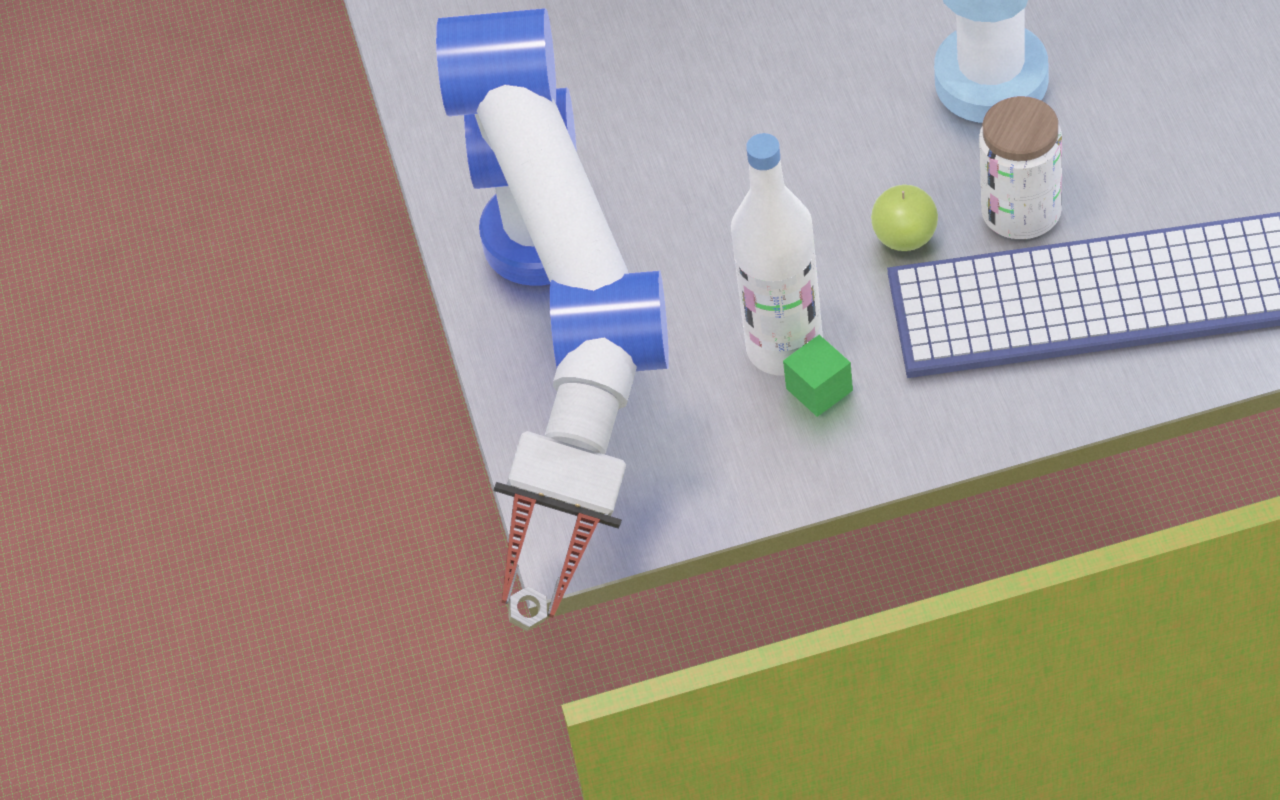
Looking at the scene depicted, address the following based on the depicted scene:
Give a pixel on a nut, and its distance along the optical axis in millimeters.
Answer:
(533, 597), 2860 millimeters

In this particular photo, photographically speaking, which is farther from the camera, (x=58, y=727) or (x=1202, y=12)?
(x=58, y=727)

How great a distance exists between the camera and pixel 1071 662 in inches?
103.08

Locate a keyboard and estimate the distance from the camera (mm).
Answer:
(1088, 295), 3153 mm

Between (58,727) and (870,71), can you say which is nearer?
(870,71)

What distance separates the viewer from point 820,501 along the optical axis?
3.065 meters

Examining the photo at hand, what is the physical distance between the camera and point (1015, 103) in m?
3.150

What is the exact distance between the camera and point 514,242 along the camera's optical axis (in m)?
3.242

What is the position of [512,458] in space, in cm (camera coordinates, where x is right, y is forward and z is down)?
(-12.3, 313.0, 5.6)

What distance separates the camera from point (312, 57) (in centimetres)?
444.8

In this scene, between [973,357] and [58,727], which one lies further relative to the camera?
[58,727]

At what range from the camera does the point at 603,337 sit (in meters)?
2.913

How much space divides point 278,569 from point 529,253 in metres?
0.872

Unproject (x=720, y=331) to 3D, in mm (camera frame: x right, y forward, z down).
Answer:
(79, 3195, -67)

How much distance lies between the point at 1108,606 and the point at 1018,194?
0.697 metres

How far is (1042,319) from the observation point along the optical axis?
123.70 inches

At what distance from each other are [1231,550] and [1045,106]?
2.370ft

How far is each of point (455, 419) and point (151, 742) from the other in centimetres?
56.4

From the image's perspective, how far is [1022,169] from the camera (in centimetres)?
312.9
